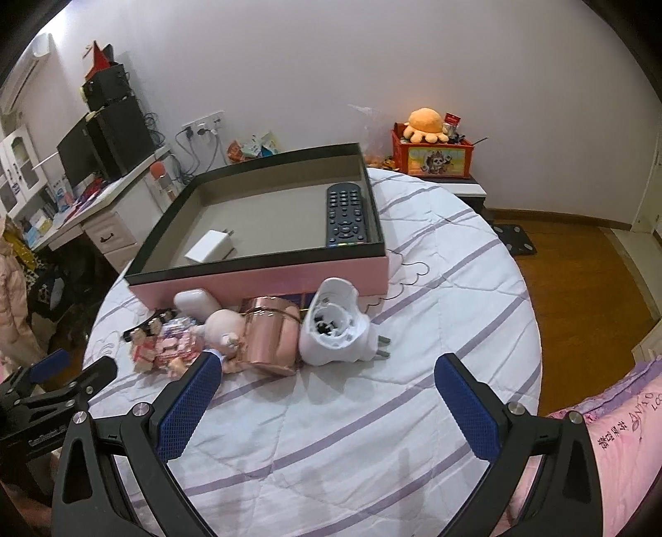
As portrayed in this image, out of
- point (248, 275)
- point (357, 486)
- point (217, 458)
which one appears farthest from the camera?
point (248, 275)

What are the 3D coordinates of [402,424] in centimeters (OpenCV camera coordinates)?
(5.2, 9.7, 15.0)

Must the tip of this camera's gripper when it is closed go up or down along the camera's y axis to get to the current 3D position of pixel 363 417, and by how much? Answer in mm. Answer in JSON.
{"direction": "down", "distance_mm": 57}

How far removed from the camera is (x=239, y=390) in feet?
0.612

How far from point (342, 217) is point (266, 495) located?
0.903 feet

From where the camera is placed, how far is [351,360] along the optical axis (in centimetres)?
18.0

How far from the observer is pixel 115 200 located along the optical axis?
75.4 cm

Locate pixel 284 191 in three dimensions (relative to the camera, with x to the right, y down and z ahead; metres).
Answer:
(-0.064, -0.143, 0.375)

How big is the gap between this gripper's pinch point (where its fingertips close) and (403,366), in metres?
0.080

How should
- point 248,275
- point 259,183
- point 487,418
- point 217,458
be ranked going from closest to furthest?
point 487,418
point 217,458
point 248,275
point 259,183

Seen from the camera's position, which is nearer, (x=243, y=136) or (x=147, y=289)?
(x=147, y=289)

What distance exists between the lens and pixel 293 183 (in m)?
0.378

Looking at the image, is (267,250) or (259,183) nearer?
(267,250)

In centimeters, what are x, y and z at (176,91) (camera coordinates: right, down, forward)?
(-73.6, -94.3, 82.2)

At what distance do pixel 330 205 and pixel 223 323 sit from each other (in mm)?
183

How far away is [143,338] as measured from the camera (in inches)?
7.14

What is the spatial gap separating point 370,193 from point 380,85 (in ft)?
3.201

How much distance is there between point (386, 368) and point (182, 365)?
6.21 inches

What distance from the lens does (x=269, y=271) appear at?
208mm

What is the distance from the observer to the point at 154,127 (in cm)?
94.5

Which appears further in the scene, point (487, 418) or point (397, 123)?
point (397, 123)

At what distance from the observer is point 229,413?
0.174m

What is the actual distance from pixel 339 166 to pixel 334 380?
306 millimetres

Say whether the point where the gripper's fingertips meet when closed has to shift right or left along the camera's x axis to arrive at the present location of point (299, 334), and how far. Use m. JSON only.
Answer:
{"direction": "left", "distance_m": 0.021}

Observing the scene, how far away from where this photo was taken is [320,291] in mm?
182

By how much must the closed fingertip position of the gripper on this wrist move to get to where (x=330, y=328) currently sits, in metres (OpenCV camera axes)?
(0.002, -0.003, 0.057)

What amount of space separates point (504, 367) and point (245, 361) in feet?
0.653
